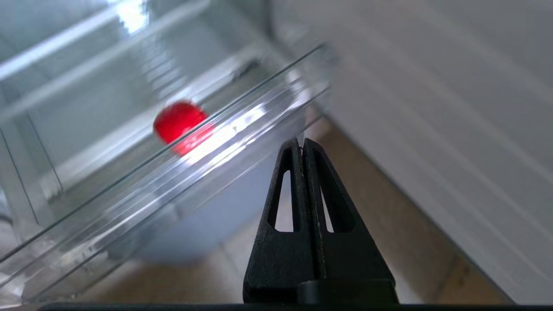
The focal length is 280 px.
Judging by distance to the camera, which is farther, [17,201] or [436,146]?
[17,201]

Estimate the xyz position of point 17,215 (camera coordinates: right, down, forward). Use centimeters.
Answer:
(-38.7, 8.6, 41.2)

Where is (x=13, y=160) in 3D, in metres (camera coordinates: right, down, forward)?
(-0.421, 0.004, 0.441)

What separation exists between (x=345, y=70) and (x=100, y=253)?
0.370 m

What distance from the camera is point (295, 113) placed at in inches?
16.94

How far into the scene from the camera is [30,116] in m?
0.470

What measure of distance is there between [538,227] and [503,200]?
0.112 ft

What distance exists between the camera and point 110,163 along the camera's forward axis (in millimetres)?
513

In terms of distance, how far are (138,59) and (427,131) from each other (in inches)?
20.36

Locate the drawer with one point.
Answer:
[224,138]

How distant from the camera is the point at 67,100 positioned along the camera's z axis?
49.2 centimetres

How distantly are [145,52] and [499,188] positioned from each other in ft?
1.918

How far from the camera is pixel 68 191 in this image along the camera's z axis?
0.476m

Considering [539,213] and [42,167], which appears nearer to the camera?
[539,213]

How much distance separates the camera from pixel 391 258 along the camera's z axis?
43.49 inches

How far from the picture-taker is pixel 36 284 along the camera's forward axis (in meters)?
0.305

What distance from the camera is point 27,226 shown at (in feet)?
1.337
